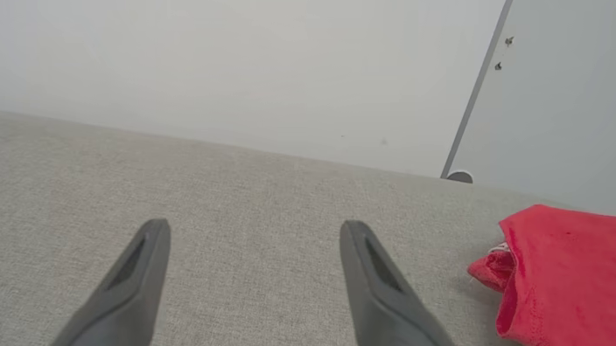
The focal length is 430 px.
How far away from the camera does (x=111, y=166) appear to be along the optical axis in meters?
0.390

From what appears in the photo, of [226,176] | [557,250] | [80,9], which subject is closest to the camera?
[557,250]

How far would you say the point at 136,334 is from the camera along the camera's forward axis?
81mm

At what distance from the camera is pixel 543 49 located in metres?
0.659

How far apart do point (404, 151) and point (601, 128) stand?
305mm

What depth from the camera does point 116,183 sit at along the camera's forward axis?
0.366 meters

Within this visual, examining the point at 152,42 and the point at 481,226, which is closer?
the point at 481,226

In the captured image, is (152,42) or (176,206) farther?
(152,42)

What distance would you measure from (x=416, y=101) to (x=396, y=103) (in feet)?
0.089

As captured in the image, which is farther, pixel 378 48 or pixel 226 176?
pixel 378 48

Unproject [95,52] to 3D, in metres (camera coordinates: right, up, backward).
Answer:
(-0.327, 0.186, -0.623)

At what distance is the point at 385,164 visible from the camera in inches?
27.92

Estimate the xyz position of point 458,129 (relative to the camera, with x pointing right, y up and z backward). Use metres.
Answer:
(0.234, 0.069, -0.711)

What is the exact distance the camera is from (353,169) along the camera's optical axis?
0.469 m

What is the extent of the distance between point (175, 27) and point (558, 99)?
58.6 centimetres

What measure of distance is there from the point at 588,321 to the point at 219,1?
21.13 inches

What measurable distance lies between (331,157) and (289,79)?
0.146m

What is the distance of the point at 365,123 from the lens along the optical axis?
26.58 inches

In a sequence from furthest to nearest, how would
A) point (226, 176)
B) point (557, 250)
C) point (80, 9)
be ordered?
point (80, 9), point (226, 176), point (557, 250)

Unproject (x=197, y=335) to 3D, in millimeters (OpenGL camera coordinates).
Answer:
(-66, -96, -254)

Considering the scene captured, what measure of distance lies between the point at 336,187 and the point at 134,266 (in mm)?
347

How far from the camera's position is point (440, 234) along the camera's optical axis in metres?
0.389

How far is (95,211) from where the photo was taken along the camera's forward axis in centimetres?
32.8
